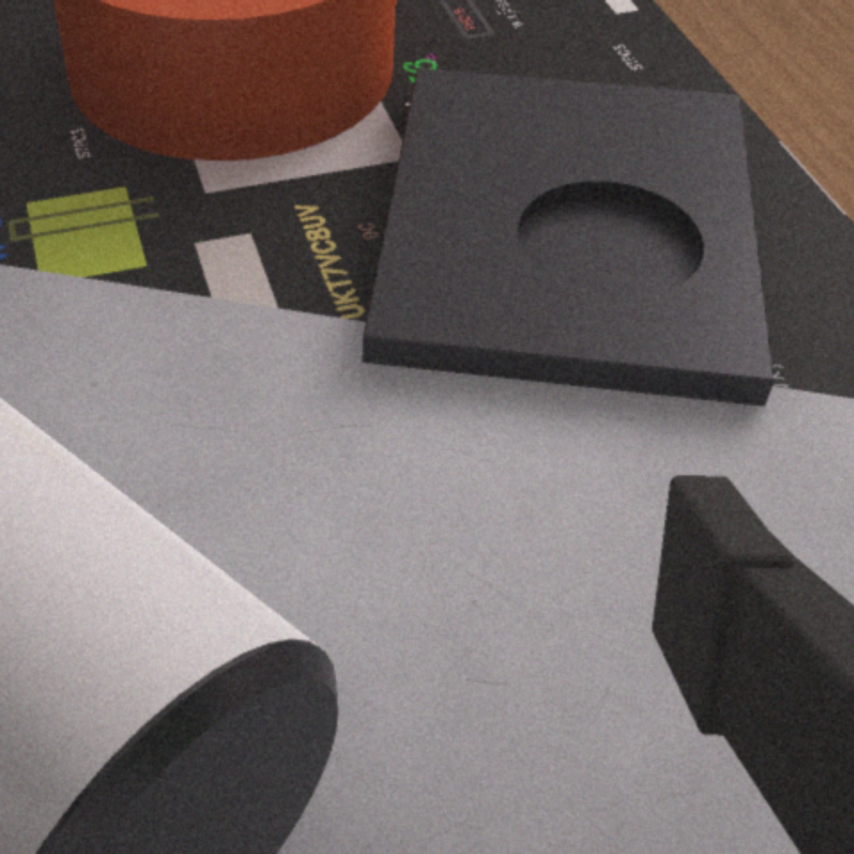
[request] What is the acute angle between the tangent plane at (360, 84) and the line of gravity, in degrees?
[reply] about 0 degrees
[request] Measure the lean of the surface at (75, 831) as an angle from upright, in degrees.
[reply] about 39 degrees
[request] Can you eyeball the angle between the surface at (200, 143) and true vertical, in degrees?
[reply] about 0 degrees
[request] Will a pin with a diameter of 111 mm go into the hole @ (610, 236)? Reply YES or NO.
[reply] NO
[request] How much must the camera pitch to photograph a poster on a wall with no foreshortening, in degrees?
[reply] about 48 degrees
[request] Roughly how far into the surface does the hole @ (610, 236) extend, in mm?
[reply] about 6 mm
